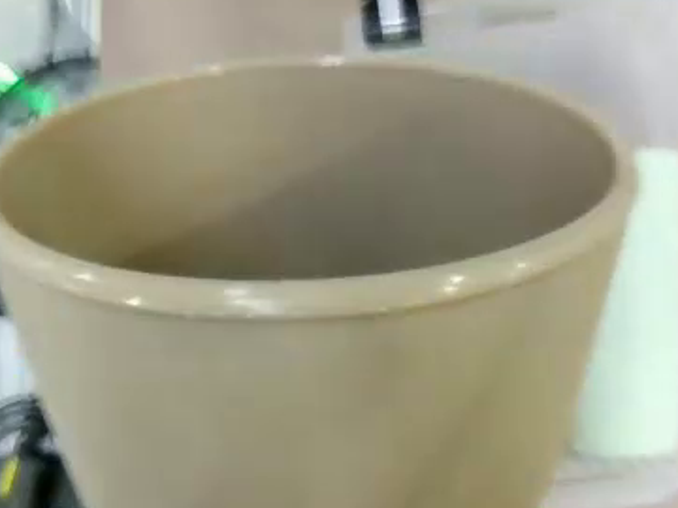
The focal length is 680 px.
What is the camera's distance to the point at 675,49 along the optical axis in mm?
415

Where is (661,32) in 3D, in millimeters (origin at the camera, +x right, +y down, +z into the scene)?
(223, -154, 420)

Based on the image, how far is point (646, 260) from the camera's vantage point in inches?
12.71

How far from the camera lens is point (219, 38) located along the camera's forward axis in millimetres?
483

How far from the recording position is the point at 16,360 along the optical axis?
24.95 inches

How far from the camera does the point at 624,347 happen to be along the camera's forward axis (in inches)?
12.86

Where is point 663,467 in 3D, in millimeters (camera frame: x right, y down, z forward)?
(201, 130, 376)

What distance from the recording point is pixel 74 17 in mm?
674

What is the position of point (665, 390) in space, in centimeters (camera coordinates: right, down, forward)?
(17.0, 6.9, 32.3)

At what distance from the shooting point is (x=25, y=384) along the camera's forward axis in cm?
62.8

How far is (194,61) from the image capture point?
48.4 centimetres

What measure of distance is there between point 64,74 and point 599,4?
52.5cm

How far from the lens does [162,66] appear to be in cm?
48.9

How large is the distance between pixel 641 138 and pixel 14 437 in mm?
613
